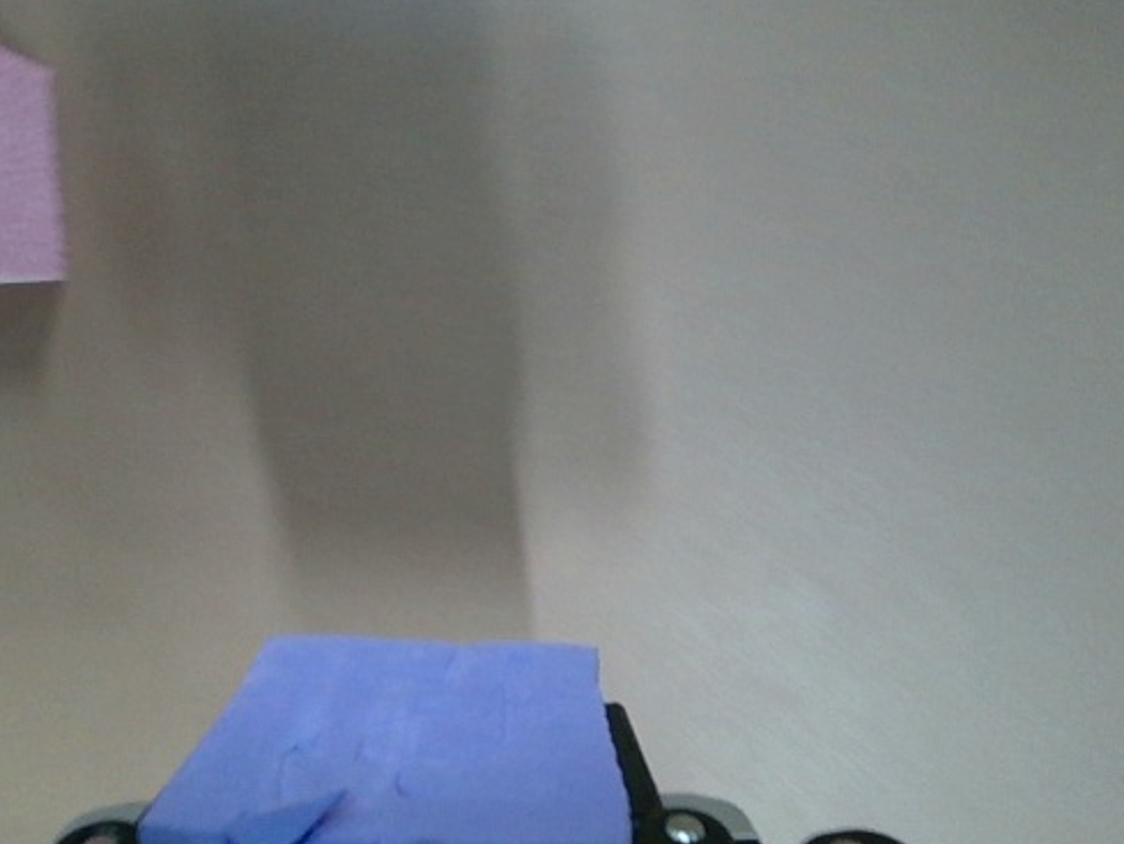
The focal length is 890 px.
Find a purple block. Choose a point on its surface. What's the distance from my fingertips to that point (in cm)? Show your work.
Where the fingertips would meet: pixel (425, 739), depth: about 16.4 cm
Purple block: pixel (394, 801), depth: about 11.6 cm
Forward = object depth - fingertip depth = 11.6 - 16.4 = -4.8 cm
Right of the fingertips: about -0.1 cm
Down from the fingertips: about -0.9 cm
Total distance = sqrt(forward^2 + right^2 + down^2) = sqrt((-4.8)^2 + (-0.1)^2 + (-0.9)^2) = 4.9 cm
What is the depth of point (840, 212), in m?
0.226
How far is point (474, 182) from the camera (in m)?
0.237
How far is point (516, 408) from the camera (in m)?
0.242
